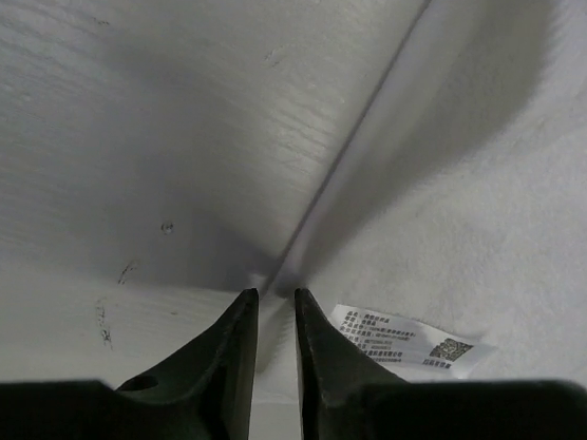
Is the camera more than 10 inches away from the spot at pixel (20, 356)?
No

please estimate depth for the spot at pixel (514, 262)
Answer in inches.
7.0 inches

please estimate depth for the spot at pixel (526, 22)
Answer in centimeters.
11.5 centimeters

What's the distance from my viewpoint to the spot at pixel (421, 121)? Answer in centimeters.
12.6 centimeters

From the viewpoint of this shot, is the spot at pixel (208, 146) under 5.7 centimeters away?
No

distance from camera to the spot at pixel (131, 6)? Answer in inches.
3.6 inches

